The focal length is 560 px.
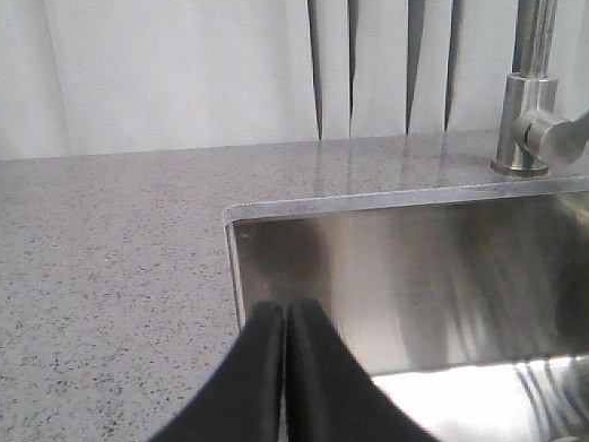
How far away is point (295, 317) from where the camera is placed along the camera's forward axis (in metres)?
0.11

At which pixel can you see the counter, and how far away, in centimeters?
[81,250], 41.2 centimeters

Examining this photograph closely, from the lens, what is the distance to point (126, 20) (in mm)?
565

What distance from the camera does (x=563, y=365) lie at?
58.7 cm

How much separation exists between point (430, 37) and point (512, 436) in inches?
16.29

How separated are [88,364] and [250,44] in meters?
0.41

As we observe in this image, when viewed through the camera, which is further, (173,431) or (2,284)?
(2,284)

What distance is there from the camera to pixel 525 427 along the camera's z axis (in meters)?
0.53

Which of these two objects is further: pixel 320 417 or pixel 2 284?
pixel 2 284

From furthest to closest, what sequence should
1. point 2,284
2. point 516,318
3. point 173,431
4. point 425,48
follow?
point 425,48, point 516,318, point 2,284, point 173,431

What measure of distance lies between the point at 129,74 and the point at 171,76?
1.70 inches

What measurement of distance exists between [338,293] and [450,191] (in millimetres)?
140

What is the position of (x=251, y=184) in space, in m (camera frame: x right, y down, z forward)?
(-0.041, -0.034, 0.528)

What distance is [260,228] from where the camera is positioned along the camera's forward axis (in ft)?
1.62

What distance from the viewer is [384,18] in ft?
1.99

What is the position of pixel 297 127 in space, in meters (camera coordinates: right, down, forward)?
(0.003, -0.108, 0.642)

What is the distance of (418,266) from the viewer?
1.757 ft

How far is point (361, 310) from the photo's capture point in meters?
0.54
